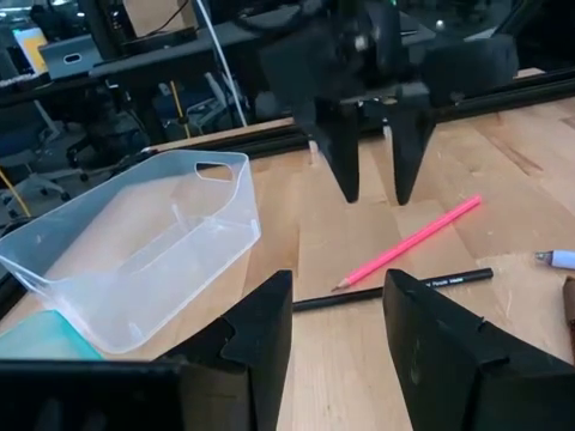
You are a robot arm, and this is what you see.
the pink pen located at [358, 274] left/right from fingers (cm; positive means right) = 3.2
L/R offset to the grey-blue pen located at [558, 258] (cm; count right as positive) = 16.7
